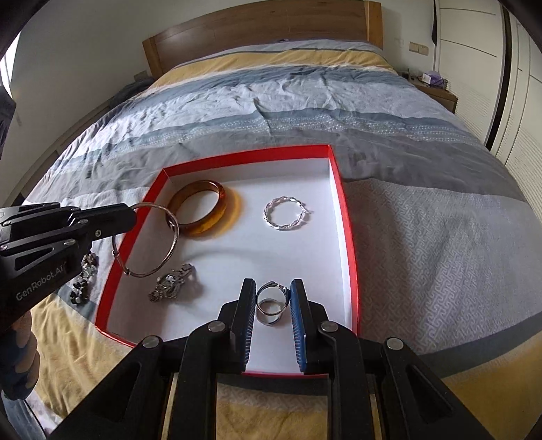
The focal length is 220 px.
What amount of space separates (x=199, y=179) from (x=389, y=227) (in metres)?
0.219

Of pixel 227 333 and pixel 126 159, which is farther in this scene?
pixel 126 159

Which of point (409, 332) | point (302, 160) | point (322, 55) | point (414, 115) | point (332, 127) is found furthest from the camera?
point (322, 55)

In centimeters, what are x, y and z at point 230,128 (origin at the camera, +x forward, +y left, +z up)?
(38.5, 7.8, 17.7)

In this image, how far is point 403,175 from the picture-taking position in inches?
8.85

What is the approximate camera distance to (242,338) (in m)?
0.069

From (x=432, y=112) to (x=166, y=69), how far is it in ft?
6.258

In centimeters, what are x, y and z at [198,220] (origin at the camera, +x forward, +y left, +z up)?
(22.7, 7.9, 0.0)

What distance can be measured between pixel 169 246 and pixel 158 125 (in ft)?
1.586

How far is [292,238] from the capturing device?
7.55 inches

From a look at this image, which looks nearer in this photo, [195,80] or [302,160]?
[302,160]

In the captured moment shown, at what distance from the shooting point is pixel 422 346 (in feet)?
0.354

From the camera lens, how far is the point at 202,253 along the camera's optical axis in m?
0.197

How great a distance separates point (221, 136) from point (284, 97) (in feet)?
0.757

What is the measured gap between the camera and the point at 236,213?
222 millimetres

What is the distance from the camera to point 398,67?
1110 mm

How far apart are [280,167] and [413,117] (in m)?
0.374

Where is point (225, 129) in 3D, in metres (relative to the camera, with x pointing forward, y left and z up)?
(0.386, 0.087, 0.175)

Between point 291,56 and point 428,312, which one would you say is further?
point 291,56

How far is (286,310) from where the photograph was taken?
0.496ft

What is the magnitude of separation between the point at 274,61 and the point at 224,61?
30.7cm

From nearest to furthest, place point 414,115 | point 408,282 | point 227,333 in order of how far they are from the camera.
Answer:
1. point 227,333
2. point 408,282
3. point 414,115

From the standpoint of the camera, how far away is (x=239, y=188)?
0.800 feet
